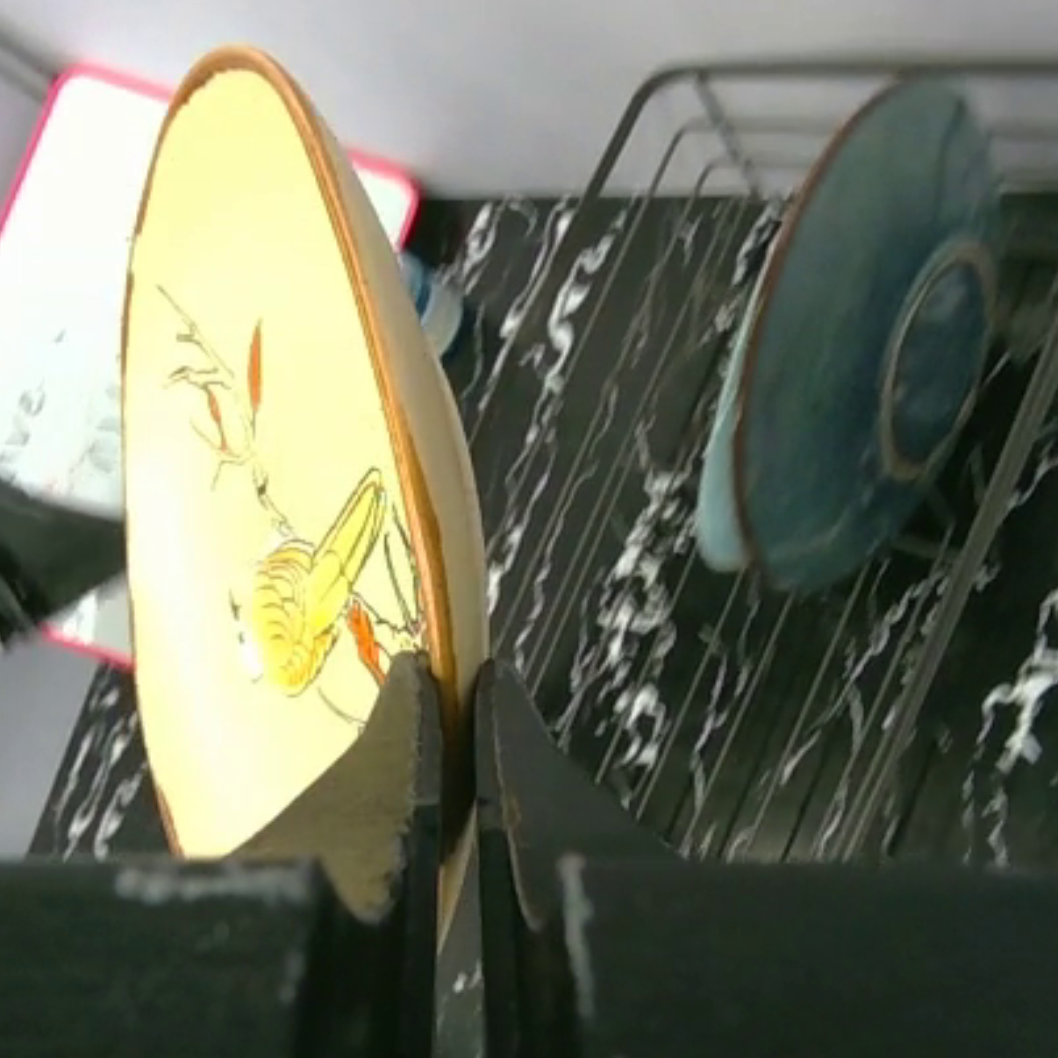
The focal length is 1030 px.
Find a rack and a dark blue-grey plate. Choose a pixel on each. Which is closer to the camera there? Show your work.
Rack: at (754, 740), depth ~ 53.1 cm
Dark blue-grey plate: at (864, 338), depth ~ 37.2 cm
Compare the depths: 37.2 < 53.1
Closer: dark blue-grey plate
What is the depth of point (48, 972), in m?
0.031
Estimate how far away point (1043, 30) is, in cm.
41.9
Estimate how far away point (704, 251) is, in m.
0.638
